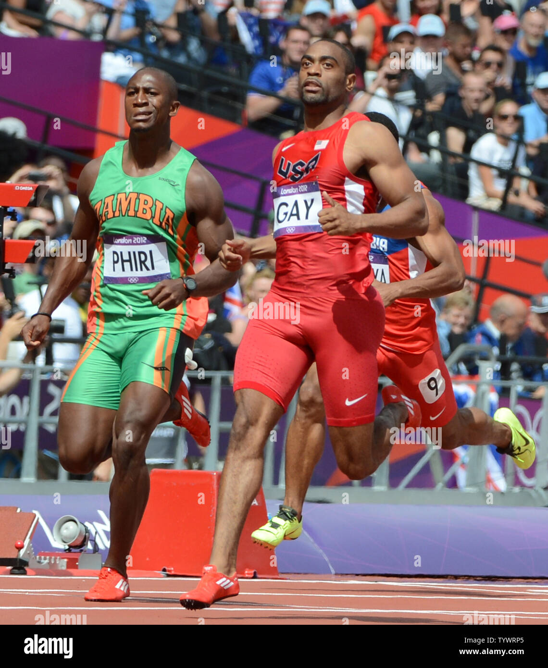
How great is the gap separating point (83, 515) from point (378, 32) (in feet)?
31.2

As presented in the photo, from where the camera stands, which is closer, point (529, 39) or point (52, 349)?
point (52, 349)

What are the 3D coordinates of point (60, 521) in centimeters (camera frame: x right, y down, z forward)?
(-150, 131, 872)

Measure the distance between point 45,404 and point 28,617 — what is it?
15.4ft

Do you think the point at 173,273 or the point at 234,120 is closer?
the point at 173,273

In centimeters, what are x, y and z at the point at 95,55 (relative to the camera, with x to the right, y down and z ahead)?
(-211, -329, 1467)

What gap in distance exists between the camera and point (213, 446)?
10.2 metres

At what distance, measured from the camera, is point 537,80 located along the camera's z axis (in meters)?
16.8

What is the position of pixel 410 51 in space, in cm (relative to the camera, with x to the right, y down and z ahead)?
(172, -356, 1566)

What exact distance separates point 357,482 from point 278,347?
4.74 meters

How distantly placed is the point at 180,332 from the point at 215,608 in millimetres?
1421

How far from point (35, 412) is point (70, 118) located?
20.1 feet

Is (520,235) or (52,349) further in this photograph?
(520,235)

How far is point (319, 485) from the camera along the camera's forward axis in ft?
34.1

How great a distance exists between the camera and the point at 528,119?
53.7ft

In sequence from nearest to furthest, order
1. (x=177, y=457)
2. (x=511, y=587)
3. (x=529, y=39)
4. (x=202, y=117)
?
(x=511, y=587) → (x=177, y=457) → (x=202, y=117) → (x=529, y=39)

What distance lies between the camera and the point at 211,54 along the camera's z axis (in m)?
15.5

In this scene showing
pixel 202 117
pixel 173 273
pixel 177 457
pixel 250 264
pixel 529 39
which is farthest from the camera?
pixel 529 39

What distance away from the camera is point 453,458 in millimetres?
10766

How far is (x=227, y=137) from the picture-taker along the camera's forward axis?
15.0m

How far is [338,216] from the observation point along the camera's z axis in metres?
5.43

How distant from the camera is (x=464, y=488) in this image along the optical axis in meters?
10.4

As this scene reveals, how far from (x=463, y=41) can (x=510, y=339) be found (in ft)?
19.2
